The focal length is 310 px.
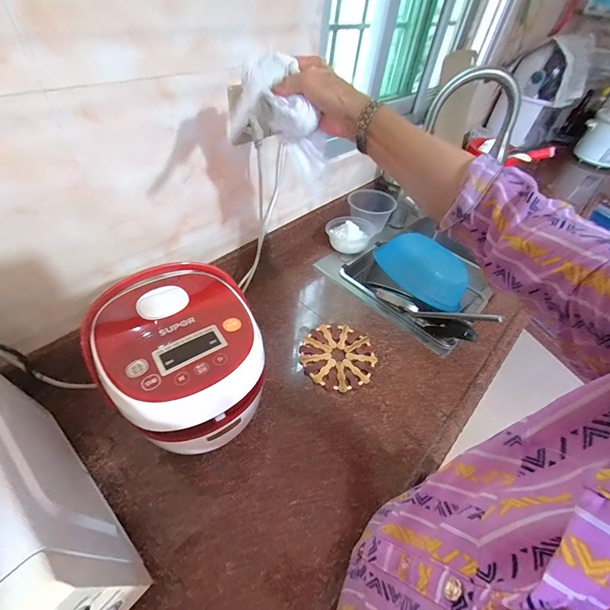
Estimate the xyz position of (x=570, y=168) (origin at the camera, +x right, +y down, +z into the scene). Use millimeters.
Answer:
(1243, -636, 1451)

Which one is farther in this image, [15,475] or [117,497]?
[117,497]

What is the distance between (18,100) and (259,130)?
31.9 centimetres

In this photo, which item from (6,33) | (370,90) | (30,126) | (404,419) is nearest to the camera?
(6,33)

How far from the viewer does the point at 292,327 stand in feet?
2.32

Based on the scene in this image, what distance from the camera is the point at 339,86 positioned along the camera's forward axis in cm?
33.7

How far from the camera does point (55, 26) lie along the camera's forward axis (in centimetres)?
33.2

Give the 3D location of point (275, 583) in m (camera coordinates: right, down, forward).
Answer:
(-0.039, 0.372, 0.415)

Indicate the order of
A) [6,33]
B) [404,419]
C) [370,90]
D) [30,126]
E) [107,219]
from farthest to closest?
[370,90] → [404,419] → [107,219] → [30,126] → [6,33]

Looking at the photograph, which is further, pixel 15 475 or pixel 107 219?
pixel 107 219

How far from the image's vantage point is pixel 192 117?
483 mm

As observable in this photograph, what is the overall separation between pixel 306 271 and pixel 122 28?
55.9 cm

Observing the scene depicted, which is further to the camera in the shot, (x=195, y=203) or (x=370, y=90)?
(x=370, y=90)

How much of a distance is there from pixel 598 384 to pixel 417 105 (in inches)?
40.98

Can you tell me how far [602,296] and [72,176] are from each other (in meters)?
0.59

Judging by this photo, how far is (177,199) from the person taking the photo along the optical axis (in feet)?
1.80

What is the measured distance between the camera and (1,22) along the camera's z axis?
30.6 cm

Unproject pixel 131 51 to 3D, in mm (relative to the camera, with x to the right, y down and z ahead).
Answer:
(-215, -314, 384)

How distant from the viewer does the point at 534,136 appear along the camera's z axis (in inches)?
56.94

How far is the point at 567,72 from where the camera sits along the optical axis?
1.12 metres

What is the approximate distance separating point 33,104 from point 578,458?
599 mm

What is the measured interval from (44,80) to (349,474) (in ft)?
2.19

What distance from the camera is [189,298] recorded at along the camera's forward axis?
0.44m
